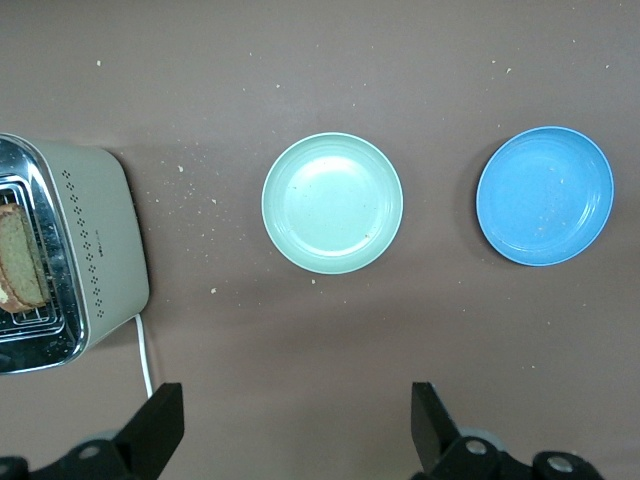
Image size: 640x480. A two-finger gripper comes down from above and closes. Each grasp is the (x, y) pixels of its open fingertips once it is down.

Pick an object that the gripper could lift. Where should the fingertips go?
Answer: [[335, 250], [340, 277]]

